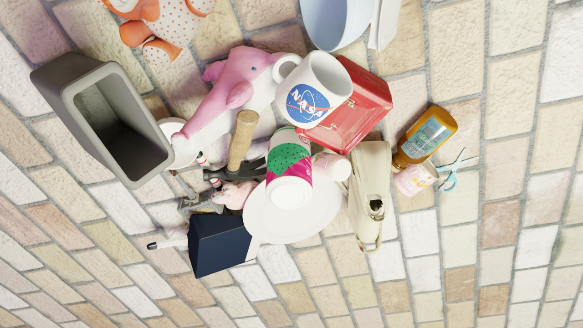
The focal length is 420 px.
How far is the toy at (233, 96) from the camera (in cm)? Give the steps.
Endpoints: (170, 141), (287, 52)
Physical size: about 25.9 cm
Apparent size = sqrt((287 - 170)^2 + (141 - 52)^2) = 147 px
Distance = focal length * physical size / apparent size = 420 * 25.9 / 147 = 74.0 cm
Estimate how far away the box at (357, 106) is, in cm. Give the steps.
Endpoints: (369, 71), (327, 148)
Physical size: about 16.3 cm
Apparent size = sqrt((369 - 327)^2 + (148 - 71)^2) = 88 px
Distance = focal length * physical size / apparent size = 420 * 16.3 / 88 = 77.8 cm
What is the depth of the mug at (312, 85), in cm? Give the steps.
Endpoints: (275, 90), (353, 90)
Physical size: about 12.4 cm
Apparent size = 353 - 275 = 78 px
Distance = focal length * physical size / apparent size = 420 * 12.4 / 78 = 66.8 cm
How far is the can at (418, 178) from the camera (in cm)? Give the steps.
Endpoints: (397, 188), (434, 165)
Physical size: about 9.4 cm
Apparent size = sqrt((434 - 397)^2 + (188 - 165)^2) = 44 px
Distance = focal length * physical size / apparent size = 420 * 9.4 / 44 = 89.7 cm
